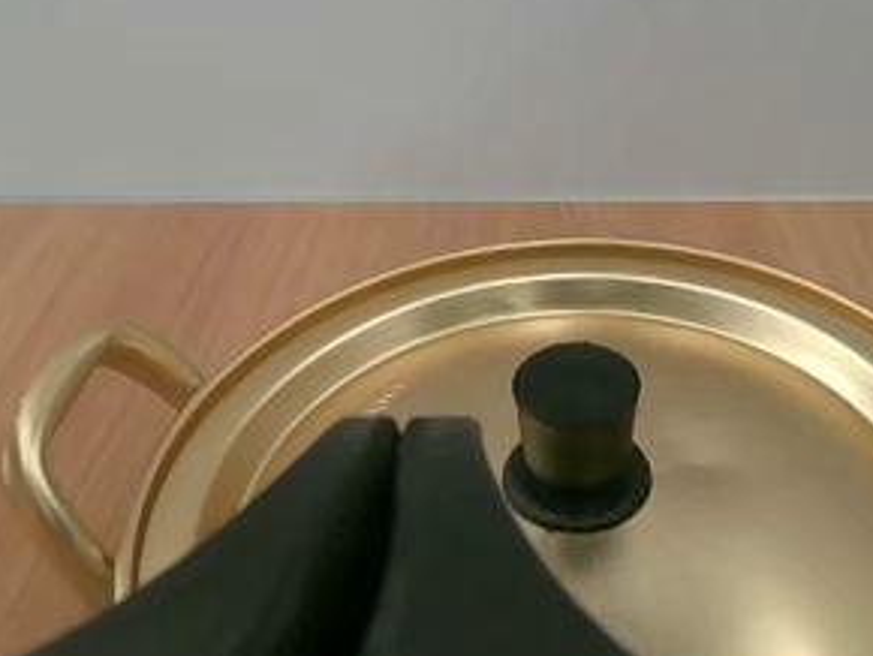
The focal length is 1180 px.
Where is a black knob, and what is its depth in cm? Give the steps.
Position in the image: (576, 473)
Edges: (576, 344), (576, 531)
Apparent span = 531 - 344 = 187 px
Physical span ≈ 3.2 cm
Depth = focal length · physical span / apparent span = 1180 · 3.2 / 187 = 20.2 cm
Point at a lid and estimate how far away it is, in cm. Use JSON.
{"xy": [835, 570], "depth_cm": 19.6}
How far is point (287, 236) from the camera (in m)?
0.419
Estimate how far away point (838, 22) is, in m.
0.405
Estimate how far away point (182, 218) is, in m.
0.434
